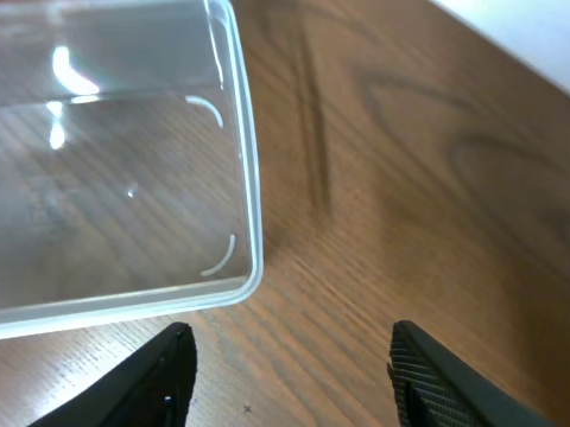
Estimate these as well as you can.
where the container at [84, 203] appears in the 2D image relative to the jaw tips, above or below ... above
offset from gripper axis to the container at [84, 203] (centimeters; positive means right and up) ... [-15.9, -4.7]
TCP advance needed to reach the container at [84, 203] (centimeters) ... 20.3
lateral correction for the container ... left
